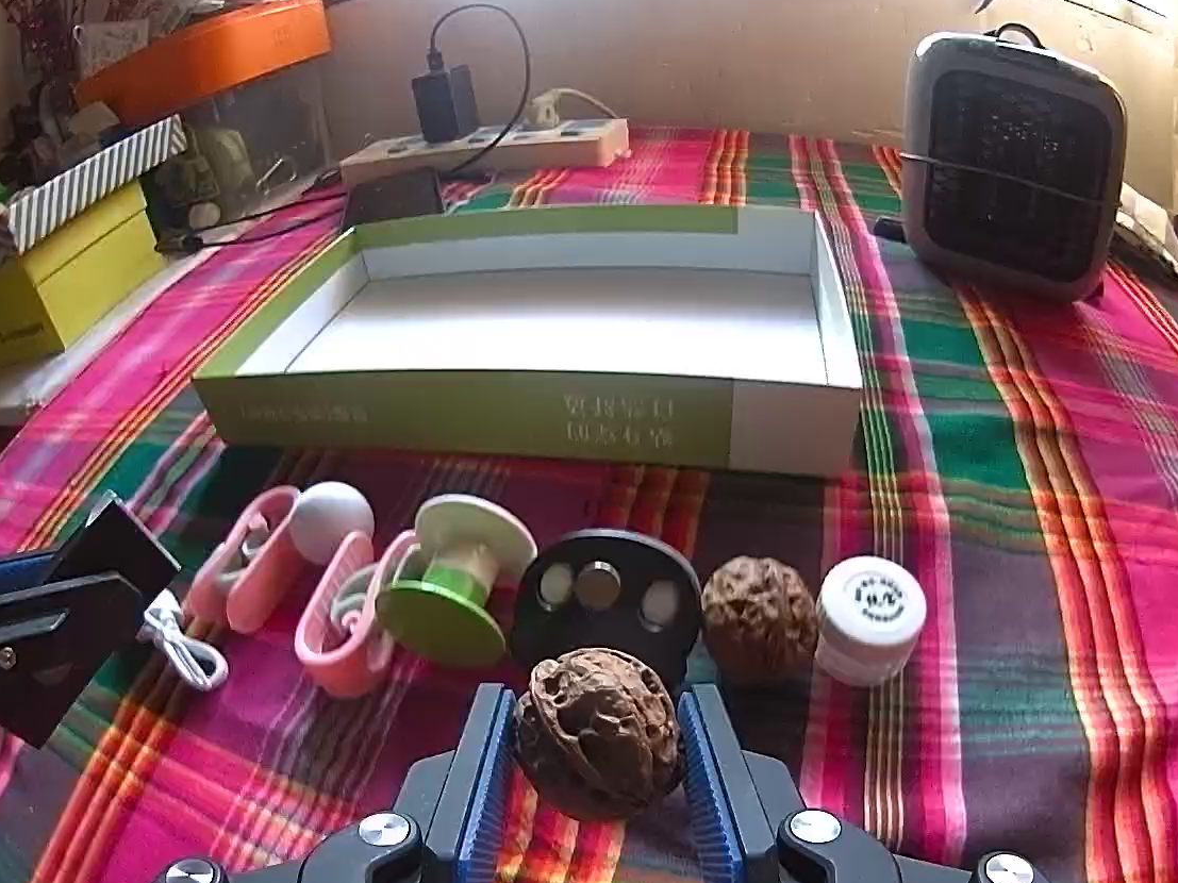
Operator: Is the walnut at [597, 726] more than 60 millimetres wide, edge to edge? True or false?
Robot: false
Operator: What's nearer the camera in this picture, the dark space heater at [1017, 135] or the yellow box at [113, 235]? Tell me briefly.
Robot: It's the dark space heater.
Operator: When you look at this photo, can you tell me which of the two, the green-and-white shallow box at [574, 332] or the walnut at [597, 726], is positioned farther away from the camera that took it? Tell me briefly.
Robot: It's the green-and-white shallow box.
